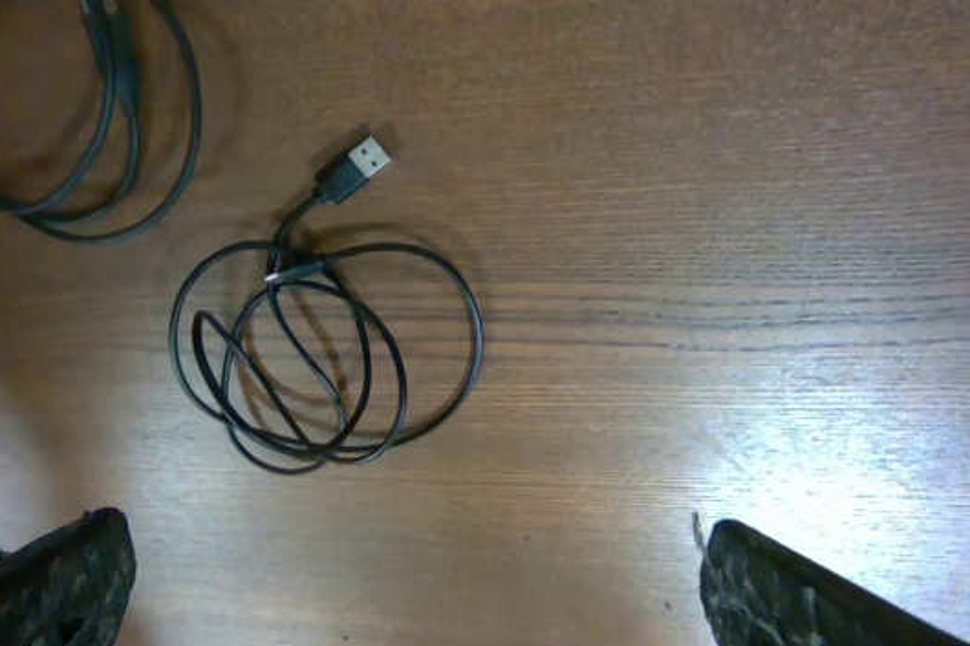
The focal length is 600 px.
The silvery plug at pixel (365, 163) lies ahead of the gripper tips, along the gripper axis, by 17 centimeters.
In the gripper frame, the vertical correction needed to align with the silvery plug at pixel (365, 163) is 3 centimeters up.
